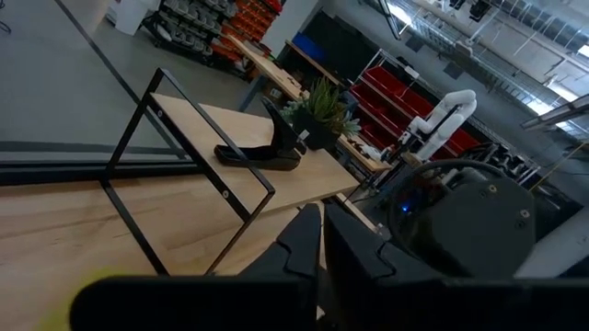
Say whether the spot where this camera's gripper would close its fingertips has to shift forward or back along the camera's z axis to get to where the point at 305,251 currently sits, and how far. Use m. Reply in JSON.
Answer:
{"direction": "back", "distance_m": 0.041}

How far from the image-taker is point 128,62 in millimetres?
2752

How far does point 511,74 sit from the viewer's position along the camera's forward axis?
140.87 inches

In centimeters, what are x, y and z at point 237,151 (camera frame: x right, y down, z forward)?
(-5.8, -1.7, 29.6)

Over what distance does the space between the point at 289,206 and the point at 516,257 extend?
0.227 metres

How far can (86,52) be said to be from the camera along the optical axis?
8.012 ft

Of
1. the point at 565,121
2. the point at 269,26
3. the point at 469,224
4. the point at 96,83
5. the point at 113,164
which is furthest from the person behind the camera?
the point at 269,26

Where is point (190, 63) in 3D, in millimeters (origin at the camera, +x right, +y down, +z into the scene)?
(-1349, -1327, 3762)

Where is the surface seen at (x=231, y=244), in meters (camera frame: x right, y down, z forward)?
(-0.065, 0.075, 0.296)

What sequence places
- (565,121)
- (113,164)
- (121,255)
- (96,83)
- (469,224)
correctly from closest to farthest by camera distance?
(469,224) < (121,255) < (113,164) < (96,83) < (565,121)

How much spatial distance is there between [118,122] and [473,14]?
396.8 cm

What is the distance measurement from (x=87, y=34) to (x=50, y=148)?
175.6 centimetres

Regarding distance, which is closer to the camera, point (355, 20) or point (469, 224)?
point (469, 224)

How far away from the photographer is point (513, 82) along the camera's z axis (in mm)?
3576

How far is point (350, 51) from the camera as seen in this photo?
4.082 m

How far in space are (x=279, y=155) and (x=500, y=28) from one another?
13.882ft

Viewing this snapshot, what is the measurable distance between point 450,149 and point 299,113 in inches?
133.41

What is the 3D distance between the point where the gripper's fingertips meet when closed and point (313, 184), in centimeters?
34.9

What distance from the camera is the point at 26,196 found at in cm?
31.2

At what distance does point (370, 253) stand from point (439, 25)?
15.046ft

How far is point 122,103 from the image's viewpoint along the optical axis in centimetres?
220.0

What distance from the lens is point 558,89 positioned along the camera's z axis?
3.276 meters

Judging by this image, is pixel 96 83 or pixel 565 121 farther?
pixel 565 121

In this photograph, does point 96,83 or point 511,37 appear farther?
point 511,37

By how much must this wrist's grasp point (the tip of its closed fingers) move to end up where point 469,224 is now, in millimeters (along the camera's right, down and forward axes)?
(104, 18, 85)

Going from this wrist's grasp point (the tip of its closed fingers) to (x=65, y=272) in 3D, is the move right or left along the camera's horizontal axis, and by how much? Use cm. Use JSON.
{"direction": "left", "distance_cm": 22.5}

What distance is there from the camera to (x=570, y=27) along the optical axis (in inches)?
111.04
